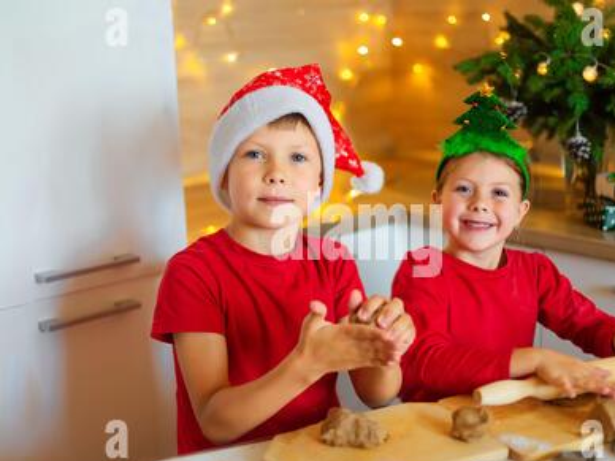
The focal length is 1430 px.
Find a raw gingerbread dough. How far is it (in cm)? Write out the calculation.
Pixel: (351, 430)
Edge pixels: (322, 425), (387, 436)
Size in the image = √((387 - 322)² + (436 - 425)²) = 66 px
Real size ≈ 9.4 cm
Distance from the camera = focal length × real size / size in the image = 1430 × 9.4 / 66 = 203.7 cm
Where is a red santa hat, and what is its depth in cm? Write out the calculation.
Pixel: (278, 105)
Edge pixels: (222, 110), (381, 168)
Size in the image = √((381 - 222)² + (168 - 110)²) = 169 px
Real size ≈ 28.4 cm
Distance from the camera = focal length × real size / size in the image = 1430 × 28.4 / 169 = 240.3 cm
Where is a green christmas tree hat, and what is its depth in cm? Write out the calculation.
Pixel: (485, 135)
Edge pixels: (457, 118), (527, 160)
Size in the image = √((527 - 457)² + (160 - 118)²) = 82 px
Real size ≈ 14.2 cm
Distance from the camera = focal length × real size / size in the image = 1430 × 14.2 / 82 = 247.6 cm
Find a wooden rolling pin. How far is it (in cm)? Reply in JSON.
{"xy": [612, 365], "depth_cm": 220.1}
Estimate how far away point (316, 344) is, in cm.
206.4
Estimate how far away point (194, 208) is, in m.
3.549
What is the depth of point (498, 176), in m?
2.475
